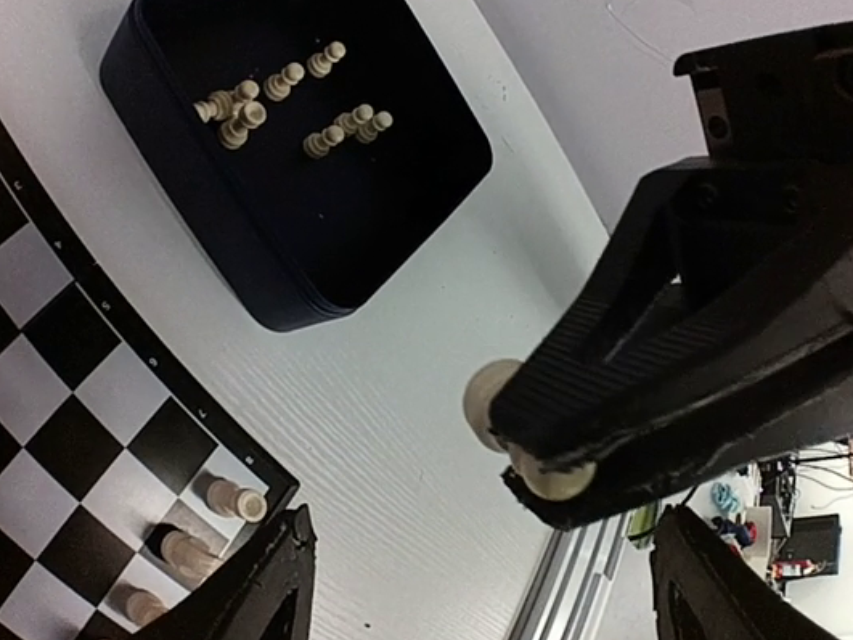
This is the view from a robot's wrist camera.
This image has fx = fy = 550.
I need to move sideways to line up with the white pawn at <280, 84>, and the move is 12.0 cm to the left.
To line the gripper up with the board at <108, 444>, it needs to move 15.3 cm to the left.
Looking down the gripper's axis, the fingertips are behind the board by 6.6 cm.
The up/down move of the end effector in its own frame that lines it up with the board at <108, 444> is 5.6 cm down.
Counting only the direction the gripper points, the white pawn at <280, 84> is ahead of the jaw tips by 24.8 cm.
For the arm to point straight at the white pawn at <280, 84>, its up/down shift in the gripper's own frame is 5.5 cm up.
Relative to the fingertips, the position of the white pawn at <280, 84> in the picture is higher.
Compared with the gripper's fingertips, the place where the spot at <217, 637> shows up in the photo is lower.
